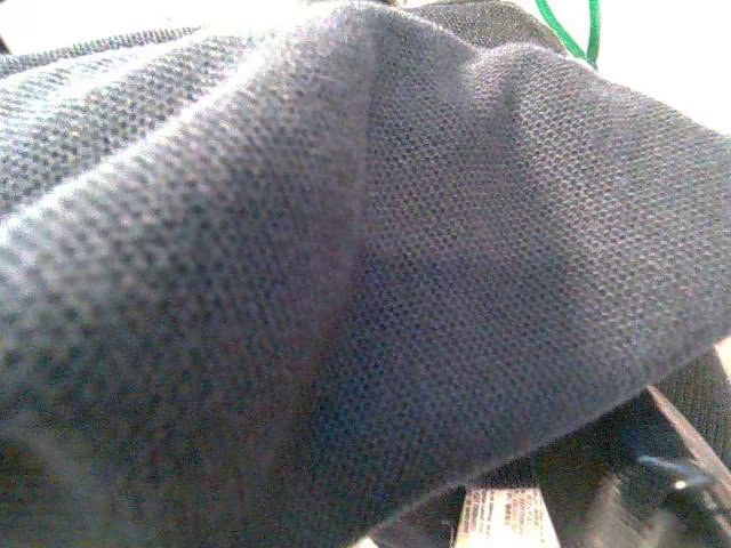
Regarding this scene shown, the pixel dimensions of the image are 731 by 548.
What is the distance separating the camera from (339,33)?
6.7 cm

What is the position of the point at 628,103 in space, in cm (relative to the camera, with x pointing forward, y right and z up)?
(7.0, 4.0, 2.6)

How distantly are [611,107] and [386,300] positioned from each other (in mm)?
45

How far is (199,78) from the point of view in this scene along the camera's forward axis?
0.062 metres

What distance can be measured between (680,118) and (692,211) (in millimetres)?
17

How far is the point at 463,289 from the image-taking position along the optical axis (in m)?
0.063

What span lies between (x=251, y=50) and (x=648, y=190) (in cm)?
5.8

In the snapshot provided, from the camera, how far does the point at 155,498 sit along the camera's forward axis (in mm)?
57

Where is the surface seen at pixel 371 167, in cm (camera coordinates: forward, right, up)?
(6.7, 0.0, 1.5)

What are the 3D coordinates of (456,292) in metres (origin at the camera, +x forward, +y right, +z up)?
(0.063, 0.012, -0.003)

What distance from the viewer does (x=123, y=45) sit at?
0.251ft

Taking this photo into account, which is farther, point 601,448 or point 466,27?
point 466,27

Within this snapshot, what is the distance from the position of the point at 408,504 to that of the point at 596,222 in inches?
1.80

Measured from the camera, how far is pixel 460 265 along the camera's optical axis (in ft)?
0.209

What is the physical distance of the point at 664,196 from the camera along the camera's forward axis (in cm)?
6.4

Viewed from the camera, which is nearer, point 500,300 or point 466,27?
point 500,300

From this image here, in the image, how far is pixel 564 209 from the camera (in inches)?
2.57

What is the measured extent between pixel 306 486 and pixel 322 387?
0.013 meters

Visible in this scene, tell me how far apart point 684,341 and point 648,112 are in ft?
0.114

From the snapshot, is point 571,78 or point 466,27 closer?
point 571,78

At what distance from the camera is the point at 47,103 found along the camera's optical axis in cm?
6.2
